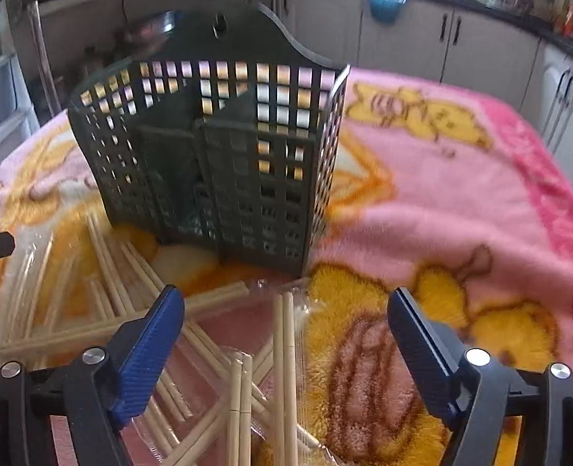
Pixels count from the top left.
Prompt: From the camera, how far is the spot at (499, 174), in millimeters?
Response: 303mm from the camera.

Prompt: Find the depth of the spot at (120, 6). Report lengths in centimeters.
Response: It's 92.0cm away.

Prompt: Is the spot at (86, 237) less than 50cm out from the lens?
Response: yep

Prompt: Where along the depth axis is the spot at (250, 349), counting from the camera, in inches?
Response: Its depth is about 7.0in.

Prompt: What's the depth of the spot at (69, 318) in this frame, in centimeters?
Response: Depth: 18.0cm.

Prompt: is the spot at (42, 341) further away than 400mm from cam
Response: nope

